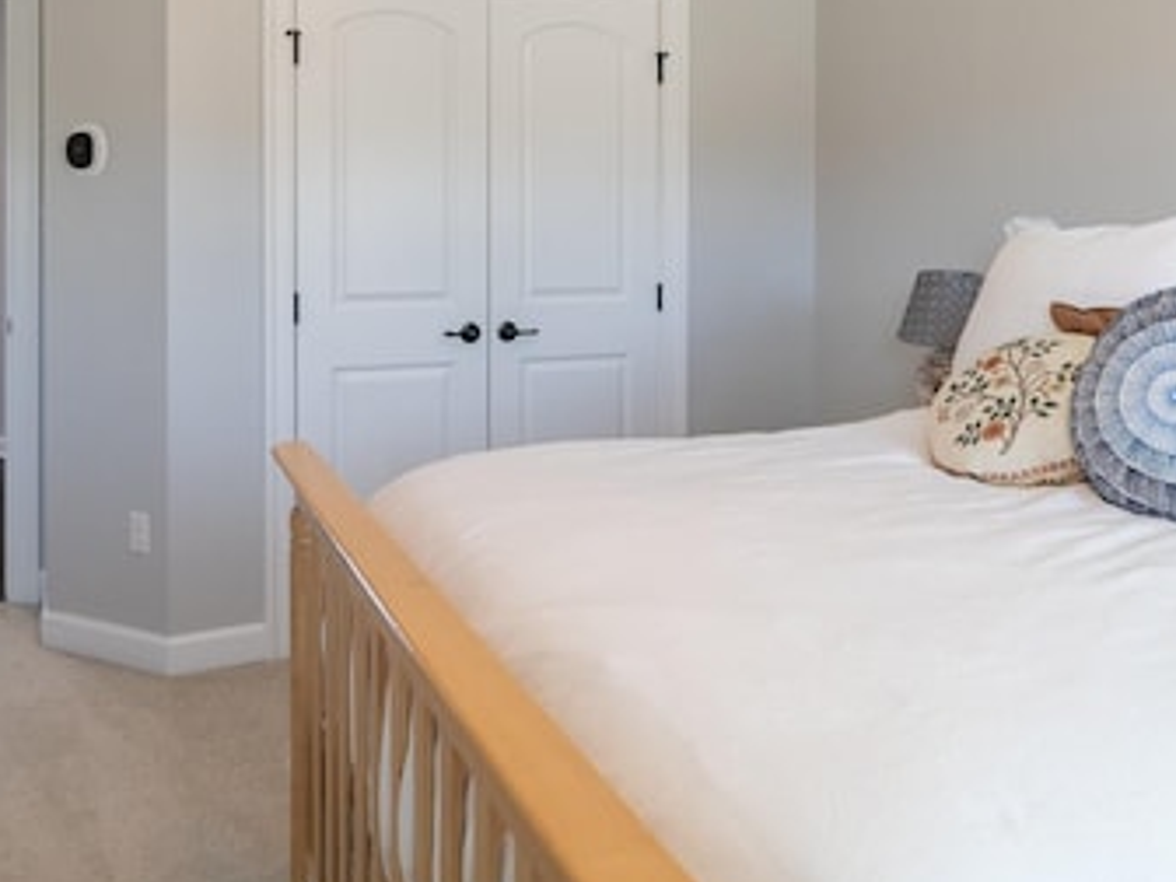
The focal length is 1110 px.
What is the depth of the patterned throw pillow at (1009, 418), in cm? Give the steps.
Endpoints: (925, 421), (1071, 420)
Physical size ≈ 23.0 cm
Apparent size = √((1071 - 925)² + (421 - 420)²) = 146 px
Distance = focal length · physical size / apparent size = 1110 · 23.0 / 146 = 174.9 cm
